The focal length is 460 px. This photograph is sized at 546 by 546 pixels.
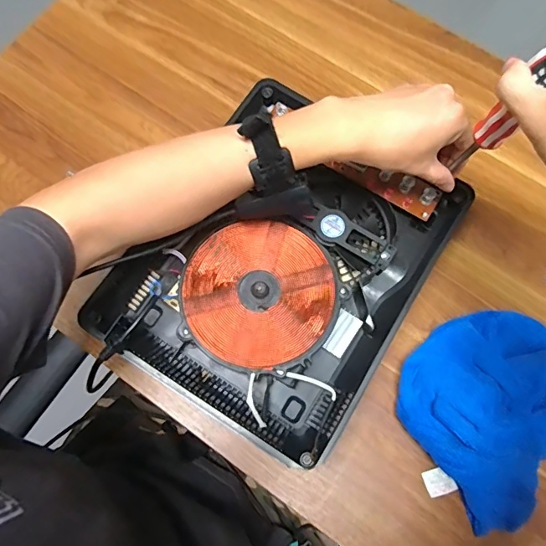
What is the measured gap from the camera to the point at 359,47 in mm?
626

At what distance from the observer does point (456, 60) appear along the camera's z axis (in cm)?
60.7

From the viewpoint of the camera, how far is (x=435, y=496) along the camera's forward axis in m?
0.46

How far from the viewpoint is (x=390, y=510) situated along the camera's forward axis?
457mm

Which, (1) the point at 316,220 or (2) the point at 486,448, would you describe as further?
(1) the point at 316,220

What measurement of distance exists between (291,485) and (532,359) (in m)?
0.27

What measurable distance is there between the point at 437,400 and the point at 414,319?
9.9 centimetres

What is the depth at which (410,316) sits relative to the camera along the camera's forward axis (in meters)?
0.51

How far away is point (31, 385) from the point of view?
583 mm

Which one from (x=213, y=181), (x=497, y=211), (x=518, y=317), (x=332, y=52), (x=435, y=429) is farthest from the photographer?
(x=332, y=52)

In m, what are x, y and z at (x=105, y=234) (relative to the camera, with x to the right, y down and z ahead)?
(-0.132, -0.030, 0.369)

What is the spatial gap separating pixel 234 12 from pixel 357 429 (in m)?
0.55

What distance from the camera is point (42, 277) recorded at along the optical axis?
323 millimetres

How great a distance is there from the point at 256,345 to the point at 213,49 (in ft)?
1.33

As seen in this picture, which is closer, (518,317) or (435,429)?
(435,429)

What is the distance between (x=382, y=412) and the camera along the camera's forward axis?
477 mm

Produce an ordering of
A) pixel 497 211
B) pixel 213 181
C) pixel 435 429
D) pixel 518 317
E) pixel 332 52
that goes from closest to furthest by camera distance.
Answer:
pixel 213 181
pixel 435 429
pixel 518 317
pixel 497 211
pixel 332 52

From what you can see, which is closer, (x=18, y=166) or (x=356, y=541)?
(x=356, y=541)

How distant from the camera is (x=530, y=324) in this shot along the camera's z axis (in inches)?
18.89

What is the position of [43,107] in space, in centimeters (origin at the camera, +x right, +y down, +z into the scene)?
(-29.1, -20.9, 59.5)

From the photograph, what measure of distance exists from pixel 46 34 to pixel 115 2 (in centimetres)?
10.1

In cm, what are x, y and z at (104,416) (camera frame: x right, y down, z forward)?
(-22.0, 18.8, 60.2)

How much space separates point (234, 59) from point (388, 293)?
1.220ft
